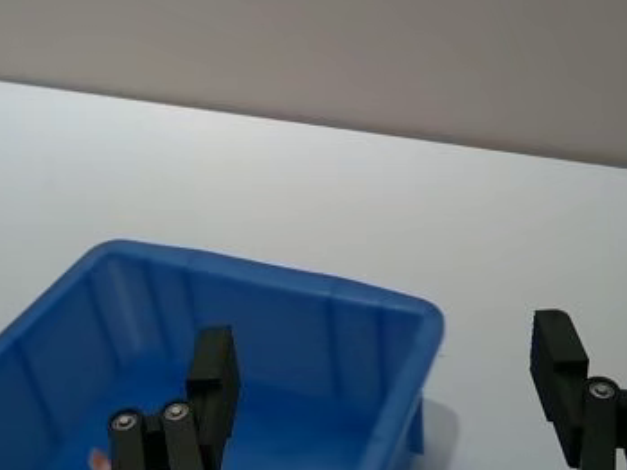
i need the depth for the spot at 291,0 About 54.1 cm from the camera.
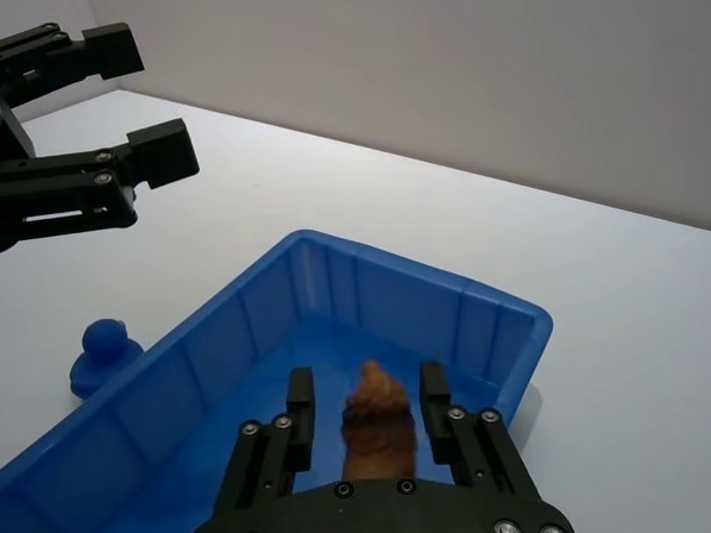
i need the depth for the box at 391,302 About 31.2 cm from the camera.
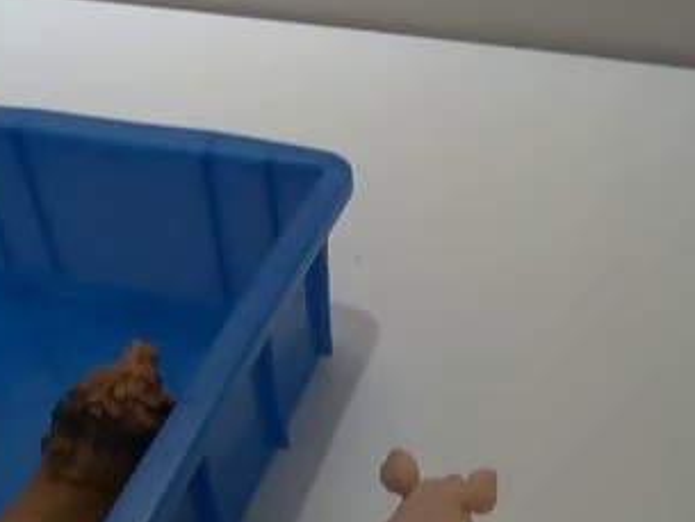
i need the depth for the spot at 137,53 About 53.6 cm from the camera.
